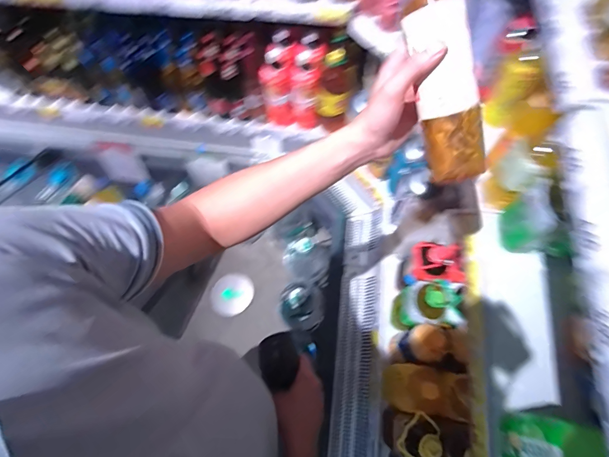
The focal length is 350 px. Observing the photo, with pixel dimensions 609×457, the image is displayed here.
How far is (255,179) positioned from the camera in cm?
43.2

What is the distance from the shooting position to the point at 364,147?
1.319ft

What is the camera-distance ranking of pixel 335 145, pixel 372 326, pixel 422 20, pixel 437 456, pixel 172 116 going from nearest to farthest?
pixel 422 20 < pixel 335 145 < pixel 437 456 < pixel 372 326 < pixel 172 116

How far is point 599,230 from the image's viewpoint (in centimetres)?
38.9

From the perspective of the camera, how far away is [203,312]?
5.158 feet

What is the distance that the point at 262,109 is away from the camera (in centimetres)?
133.2

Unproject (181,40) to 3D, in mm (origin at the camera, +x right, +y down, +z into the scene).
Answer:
(-427, -652, 1213)

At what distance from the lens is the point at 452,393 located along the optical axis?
0.780m

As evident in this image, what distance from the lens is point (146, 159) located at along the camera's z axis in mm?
1428

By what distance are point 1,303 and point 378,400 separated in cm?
104.3

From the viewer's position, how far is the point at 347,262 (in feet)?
4.288

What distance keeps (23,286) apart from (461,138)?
1.339ft

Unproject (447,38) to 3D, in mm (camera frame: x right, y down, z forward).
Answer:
(138, -184, 339)

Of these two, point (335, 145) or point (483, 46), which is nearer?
point (335, 145)

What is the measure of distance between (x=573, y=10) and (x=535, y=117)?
16.0 cm

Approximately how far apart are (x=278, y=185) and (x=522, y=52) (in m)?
0.623

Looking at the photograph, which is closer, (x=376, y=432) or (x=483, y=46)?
(x=483, y=46)

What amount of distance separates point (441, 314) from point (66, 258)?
839 millimetres

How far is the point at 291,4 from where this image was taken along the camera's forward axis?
3.480 ft

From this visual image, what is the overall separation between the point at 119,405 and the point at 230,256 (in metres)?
1.460

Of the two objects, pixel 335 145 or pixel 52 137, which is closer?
pixel 335 145

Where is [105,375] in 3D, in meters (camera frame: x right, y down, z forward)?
(-0.131, 0.096, 0.229)

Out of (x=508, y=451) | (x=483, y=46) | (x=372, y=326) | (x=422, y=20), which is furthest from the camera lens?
(x=372, y=326)
